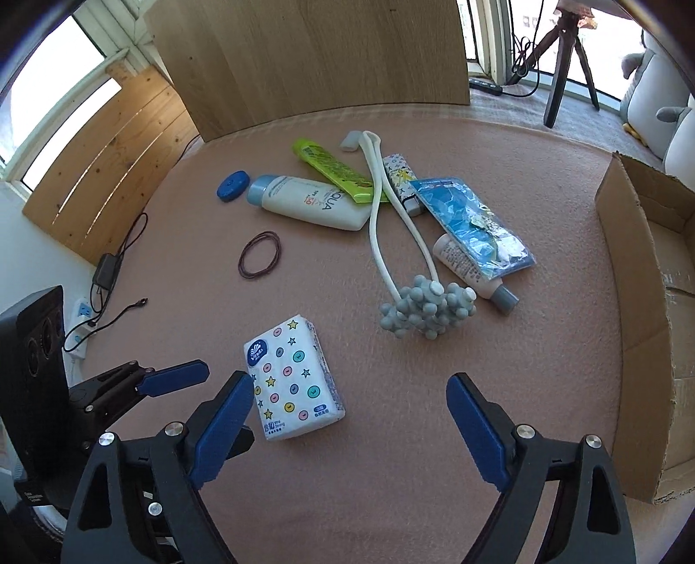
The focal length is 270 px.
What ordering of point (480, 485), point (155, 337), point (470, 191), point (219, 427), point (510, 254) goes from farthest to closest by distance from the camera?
point (155, 337) → point (470, 191) → point (510, 254) → point (480, 485) → point (219, 427)

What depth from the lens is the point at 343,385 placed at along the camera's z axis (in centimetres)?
18.2

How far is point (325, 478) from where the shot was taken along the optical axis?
15.7 centimetres

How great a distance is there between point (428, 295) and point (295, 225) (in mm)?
169

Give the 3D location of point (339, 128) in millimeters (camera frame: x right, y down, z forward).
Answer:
(-14, -238, 316)

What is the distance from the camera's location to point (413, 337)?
18.0cm

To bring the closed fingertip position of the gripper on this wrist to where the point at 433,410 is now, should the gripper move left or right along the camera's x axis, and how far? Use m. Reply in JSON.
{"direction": "right", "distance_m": 0.053}

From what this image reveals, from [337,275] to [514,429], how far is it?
17.7 centimetres

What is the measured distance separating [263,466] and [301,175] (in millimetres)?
301

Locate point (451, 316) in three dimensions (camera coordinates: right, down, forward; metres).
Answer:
(0.061, 0.009, 0.151)

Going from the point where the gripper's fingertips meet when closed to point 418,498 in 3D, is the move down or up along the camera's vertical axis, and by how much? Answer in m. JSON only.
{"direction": "down", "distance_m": 0.090}

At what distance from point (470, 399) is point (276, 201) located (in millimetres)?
238

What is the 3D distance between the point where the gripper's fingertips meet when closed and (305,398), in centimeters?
4.5

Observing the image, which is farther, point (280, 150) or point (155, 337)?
point (280, 150)

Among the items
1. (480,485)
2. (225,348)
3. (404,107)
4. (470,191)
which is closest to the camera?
(480,485)

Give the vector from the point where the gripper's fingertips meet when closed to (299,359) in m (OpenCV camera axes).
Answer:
(-0.032, 0.001, 0.038)

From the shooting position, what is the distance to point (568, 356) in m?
0.137

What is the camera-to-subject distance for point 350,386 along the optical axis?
0.180 metres

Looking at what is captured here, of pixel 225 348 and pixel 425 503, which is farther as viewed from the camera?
pixel 225 348

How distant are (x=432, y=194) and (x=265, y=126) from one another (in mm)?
374

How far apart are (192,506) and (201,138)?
0.728 metres

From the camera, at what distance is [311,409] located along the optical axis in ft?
0.498

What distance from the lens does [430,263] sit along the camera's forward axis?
0.639 feet

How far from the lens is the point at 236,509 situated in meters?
0.160

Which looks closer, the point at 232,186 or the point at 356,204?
the point at 356,204

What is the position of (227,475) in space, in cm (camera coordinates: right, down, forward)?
(-10.3, 14.8, 17.6)

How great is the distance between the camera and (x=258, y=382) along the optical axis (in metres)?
0.169
